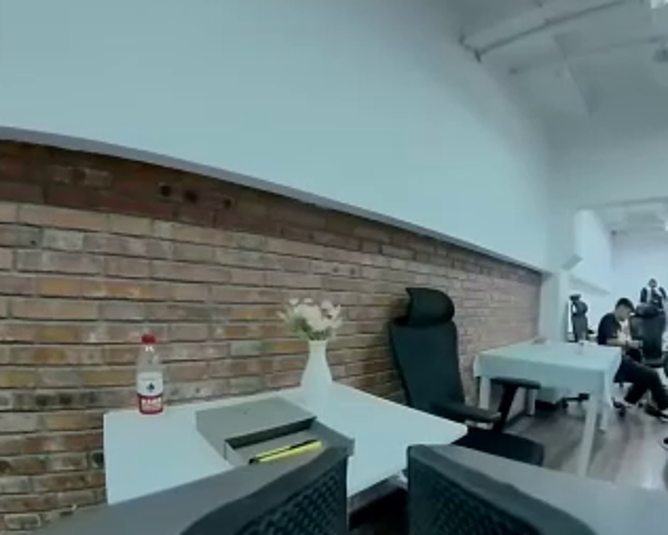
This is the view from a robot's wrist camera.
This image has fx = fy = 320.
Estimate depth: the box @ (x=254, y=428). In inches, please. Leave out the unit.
24.8
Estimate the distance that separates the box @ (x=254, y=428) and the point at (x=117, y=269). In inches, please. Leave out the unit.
21.6
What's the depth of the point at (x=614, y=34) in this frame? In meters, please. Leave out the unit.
1.527
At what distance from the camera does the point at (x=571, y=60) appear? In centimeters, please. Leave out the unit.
184.1
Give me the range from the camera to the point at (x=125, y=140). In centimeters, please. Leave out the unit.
69.1
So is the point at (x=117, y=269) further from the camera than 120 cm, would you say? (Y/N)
N
